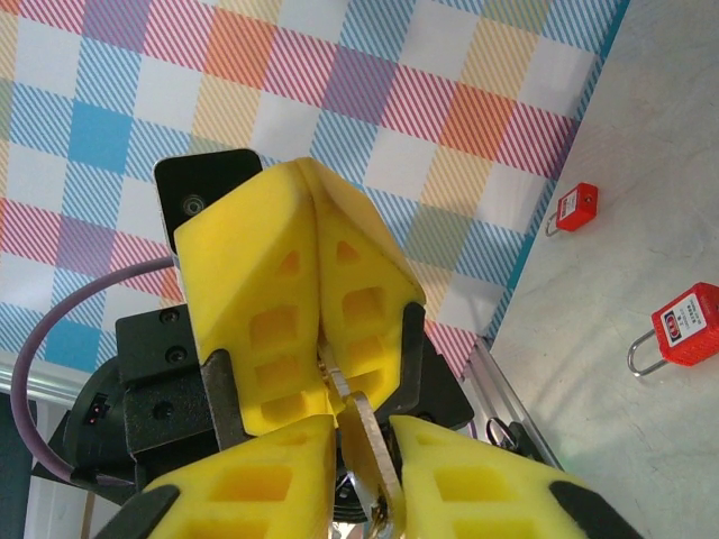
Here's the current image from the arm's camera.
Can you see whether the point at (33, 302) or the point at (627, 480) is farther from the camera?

The point at (33, 302).

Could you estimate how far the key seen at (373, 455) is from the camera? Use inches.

2.9 inches.

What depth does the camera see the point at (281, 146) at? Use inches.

25.4 inches.

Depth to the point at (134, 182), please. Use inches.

26.2 inches.

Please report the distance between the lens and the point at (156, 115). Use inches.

25.1 inches.

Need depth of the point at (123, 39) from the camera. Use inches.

24.2 inches.

